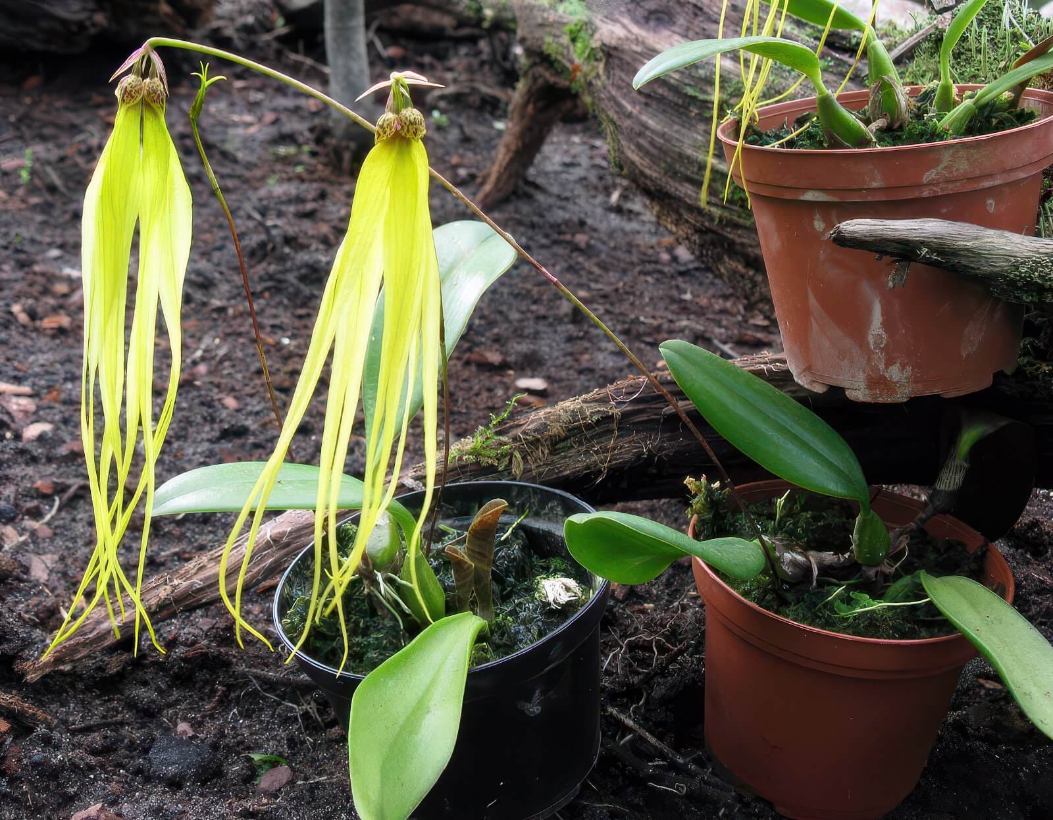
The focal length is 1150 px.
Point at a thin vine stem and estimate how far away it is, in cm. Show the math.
Position in the image: (500, 231)
Edges: (153, 37), (774, 574)
Apparent span = √((774 − 153)² + (574 − 37)²) = 821 px
Physical span ≈ 29.3 cm
Depth = focal length × physical span / apparent span = 1150 × 29.3 / 821 = 41.0 cm
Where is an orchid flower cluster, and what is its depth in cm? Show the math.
Position in the image: (342, 335)
Edges: (237, 634), (368, 91)
Apparent span = √((368 − 237)² + (634 − 91)²) = 559 px
Physical span ≈ 17.7 cm
Depth = focal length × physical span / apparent span = 1150 × 17.7 / 559 = 36.4 cm
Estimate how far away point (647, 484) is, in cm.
62.8
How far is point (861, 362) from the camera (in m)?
0.493
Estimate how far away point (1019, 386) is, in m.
0.536
